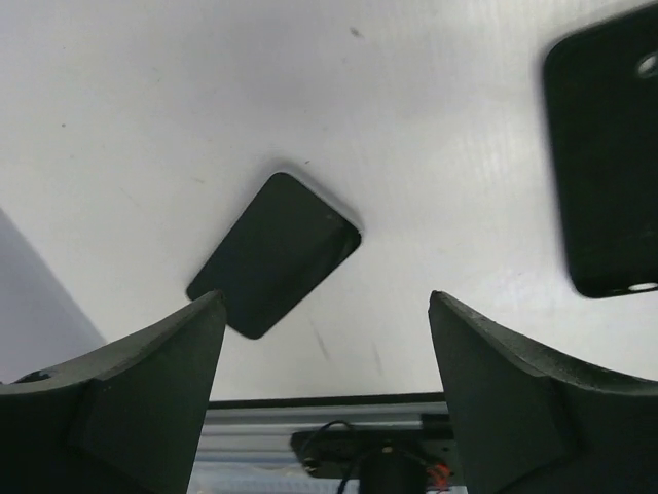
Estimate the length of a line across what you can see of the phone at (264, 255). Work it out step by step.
True span ~ 7.0 cm
Edges: (230, 229), (311, 291)
Span in pixels = sqrt((311 - 230)**2 + (291 - 229)**2) = 102 px
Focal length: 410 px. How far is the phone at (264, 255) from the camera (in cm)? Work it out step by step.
Distance from the camera = focal length * true span / span in pixels = 410 * 7.0 / 102 = 28.1 cm
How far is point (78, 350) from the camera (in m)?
0.401
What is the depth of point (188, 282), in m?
0.314
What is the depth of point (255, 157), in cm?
24.4
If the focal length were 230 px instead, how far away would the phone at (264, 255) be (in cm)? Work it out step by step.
Distance from the camera = focal length * true span / span in pixels = 230 * 7.0 / 102 = 15.8 cm
